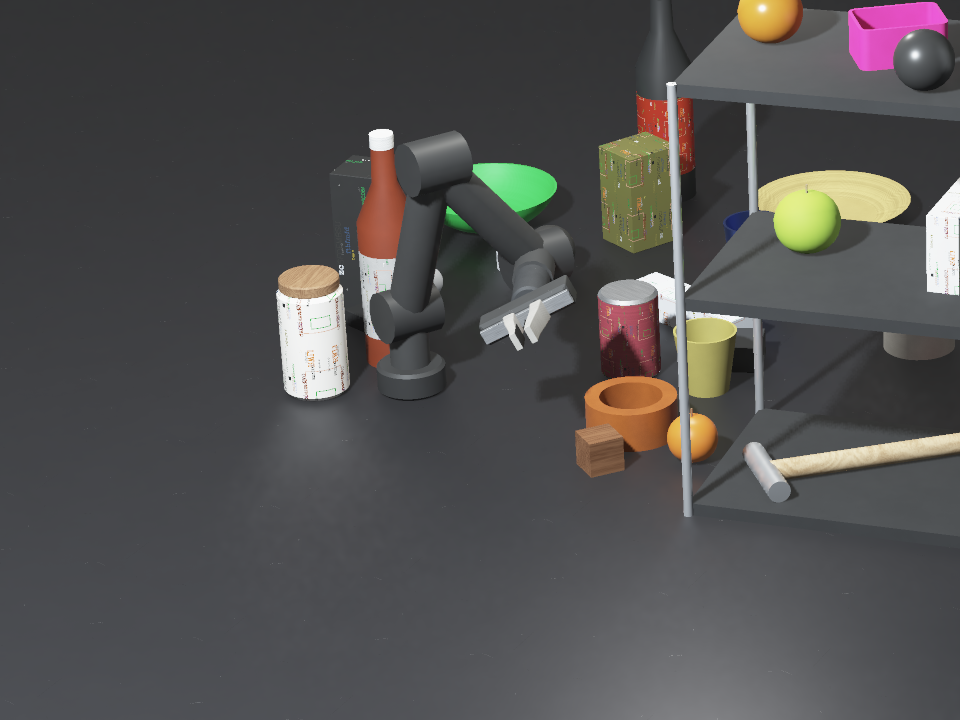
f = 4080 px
the block at 599,450 ↔ the hammer at 840,460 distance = 0.3 m
straight-line distance the spot at 852,525 to the jar at 312,333 = 0.8 m
the block at 599,450 camera distance = 4.8 m
depth of the jar at 312,333 = 5.0 m
straight-line distance the cup at 709,355 to the spot at 8,371 = 0.9 m
measured depth of the cup at 709,355 = 4.9 m
